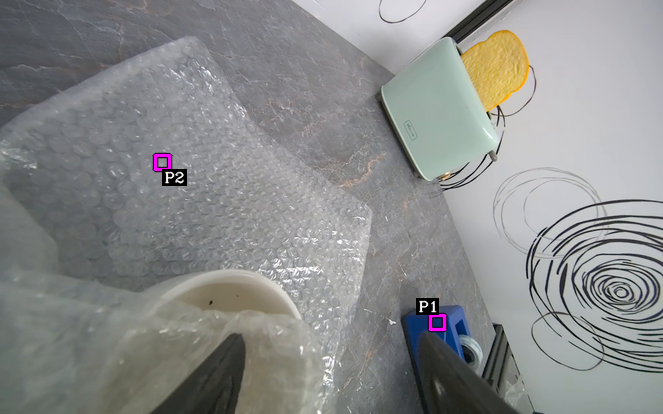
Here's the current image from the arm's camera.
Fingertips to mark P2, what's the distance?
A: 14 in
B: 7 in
B

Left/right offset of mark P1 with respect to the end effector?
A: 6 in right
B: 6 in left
A

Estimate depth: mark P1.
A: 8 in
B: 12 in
B

